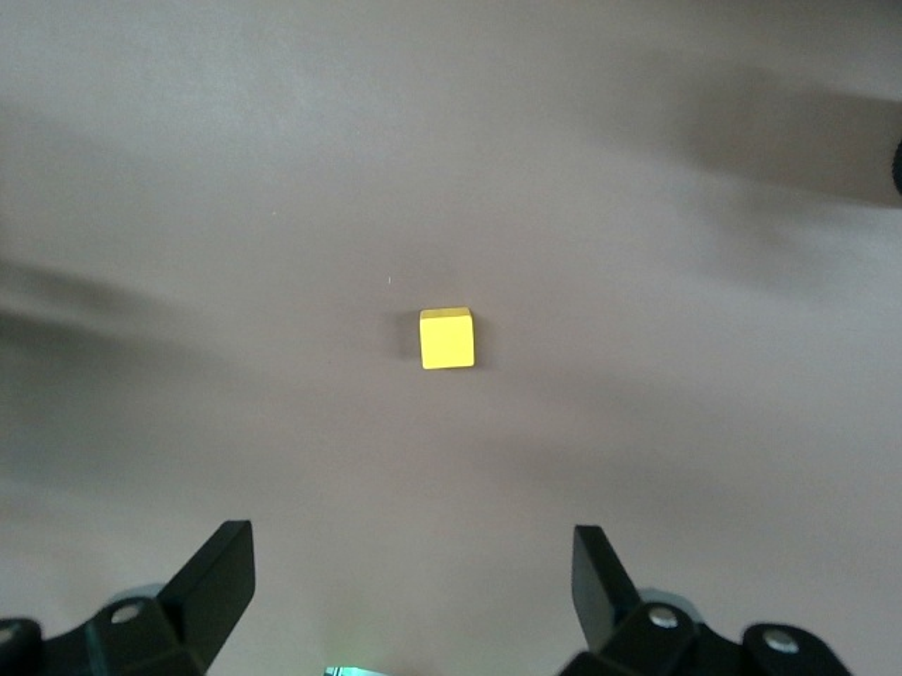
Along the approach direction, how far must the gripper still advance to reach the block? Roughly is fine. Roughly 360 mm.
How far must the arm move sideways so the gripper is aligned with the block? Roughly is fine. Roughly 7 mm to the right for the block.
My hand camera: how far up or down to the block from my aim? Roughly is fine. It's 20 mm up.
